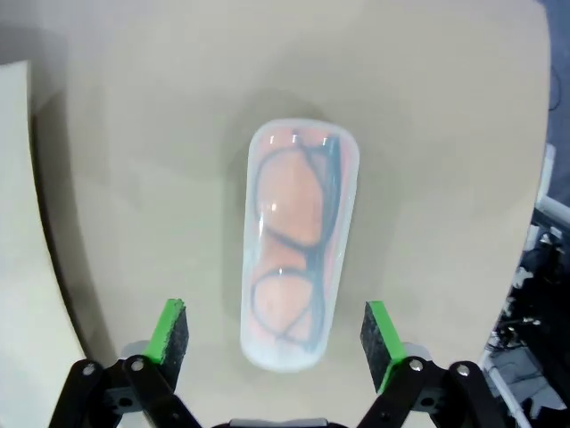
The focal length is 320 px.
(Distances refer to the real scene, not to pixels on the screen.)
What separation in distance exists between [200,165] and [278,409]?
0.246m

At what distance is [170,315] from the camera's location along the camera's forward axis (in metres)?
0.115

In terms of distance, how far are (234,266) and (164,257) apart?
0.051m

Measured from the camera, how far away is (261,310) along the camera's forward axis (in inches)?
9.19

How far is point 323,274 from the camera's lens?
8.80 inches

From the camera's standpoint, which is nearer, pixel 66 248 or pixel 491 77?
pixel 491 77

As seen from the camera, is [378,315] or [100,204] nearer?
[378,315]

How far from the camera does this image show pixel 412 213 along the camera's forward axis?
8.20 inches

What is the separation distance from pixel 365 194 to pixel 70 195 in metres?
0.209

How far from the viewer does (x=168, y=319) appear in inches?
4.40

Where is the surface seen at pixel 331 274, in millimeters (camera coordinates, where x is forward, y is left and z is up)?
(224, -33, -43)

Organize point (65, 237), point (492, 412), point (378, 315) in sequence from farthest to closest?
point (65, 237) > point (378, 315) > point (492, 412)

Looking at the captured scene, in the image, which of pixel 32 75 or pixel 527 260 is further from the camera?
pixel 527 260

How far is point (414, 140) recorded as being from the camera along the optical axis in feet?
0.627

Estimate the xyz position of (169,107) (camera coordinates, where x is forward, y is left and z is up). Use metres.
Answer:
(0.182, 0.070, 0.066)

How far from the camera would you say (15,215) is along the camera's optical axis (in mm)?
159

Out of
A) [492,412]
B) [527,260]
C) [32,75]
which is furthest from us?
[527,260]

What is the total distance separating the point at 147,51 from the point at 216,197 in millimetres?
105

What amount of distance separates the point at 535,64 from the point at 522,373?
6.066ft

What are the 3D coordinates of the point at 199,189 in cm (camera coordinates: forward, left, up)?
(20.1, 5.5, 1.6)

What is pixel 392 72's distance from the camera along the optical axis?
6.95 inches

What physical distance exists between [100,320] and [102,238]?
0.083 meters

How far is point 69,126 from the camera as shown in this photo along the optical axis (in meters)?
0.182
